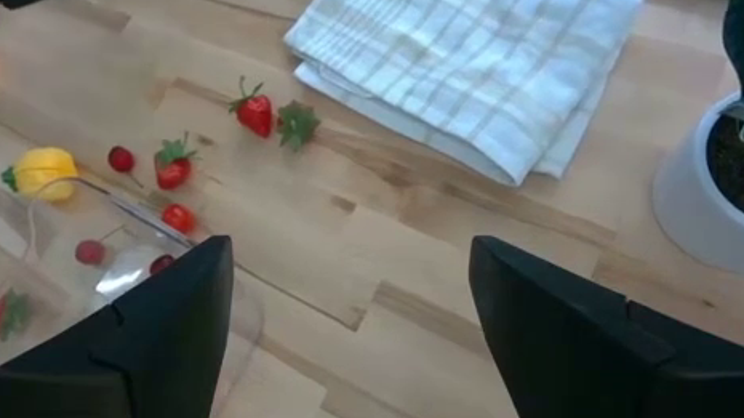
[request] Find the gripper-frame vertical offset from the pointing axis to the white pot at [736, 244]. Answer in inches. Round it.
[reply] Move the gripper 4 in down.
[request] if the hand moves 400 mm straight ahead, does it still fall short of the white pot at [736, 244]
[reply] no
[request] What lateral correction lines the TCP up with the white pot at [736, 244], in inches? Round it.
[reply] 9 in right, approximately.
